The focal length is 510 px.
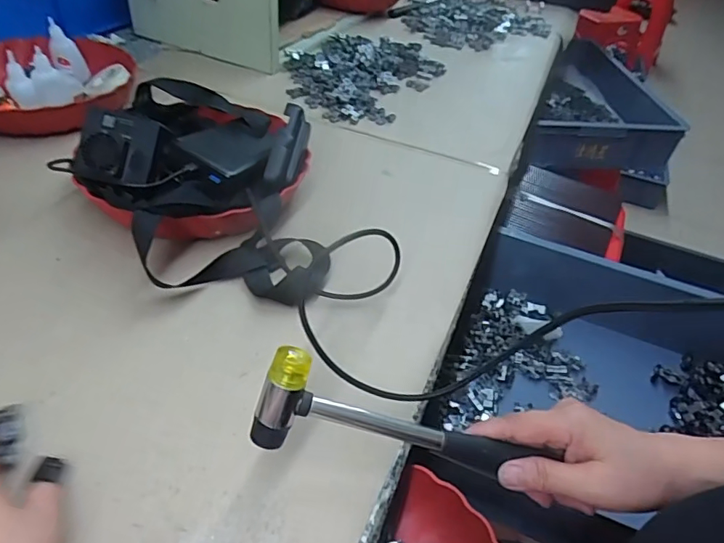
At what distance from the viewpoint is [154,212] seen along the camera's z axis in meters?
0.439

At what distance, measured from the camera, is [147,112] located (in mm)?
593

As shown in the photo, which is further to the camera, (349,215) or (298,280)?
(349,215)

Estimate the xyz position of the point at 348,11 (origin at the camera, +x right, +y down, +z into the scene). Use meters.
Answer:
(-0.030, -0.586, 1.138)

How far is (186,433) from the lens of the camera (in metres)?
0.370

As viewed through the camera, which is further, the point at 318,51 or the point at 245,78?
the point at 318,51

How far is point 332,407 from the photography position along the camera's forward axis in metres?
0.319

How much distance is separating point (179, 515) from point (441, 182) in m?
0.497

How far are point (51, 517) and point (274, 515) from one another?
0.421 ft

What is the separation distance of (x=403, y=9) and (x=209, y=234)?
38.29 inches

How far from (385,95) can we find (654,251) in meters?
1.163

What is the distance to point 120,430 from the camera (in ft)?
1.203

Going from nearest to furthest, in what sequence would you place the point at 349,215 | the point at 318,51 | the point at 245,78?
the point at 349,215, the point at 245,78, the point at 318,51

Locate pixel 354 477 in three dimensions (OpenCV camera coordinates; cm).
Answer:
(-0.5, 14.5, 35.8)

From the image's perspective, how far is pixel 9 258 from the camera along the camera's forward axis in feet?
1.602

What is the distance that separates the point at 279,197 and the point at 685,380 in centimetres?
67.7

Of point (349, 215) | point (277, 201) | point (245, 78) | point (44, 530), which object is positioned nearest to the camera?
point (44, 530)

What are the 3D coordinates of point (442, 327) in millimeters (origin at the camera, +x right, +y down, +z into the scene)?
(115, 79, 720)

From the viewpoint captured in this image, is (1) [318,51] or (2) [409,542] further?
(1) [318,51]

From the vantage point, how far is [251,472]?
34.7 centimetres

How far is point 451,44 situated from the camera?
1067mm

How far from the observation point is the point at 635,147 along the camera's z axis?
1188mm

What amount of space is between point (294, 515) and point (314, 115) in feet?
1.931
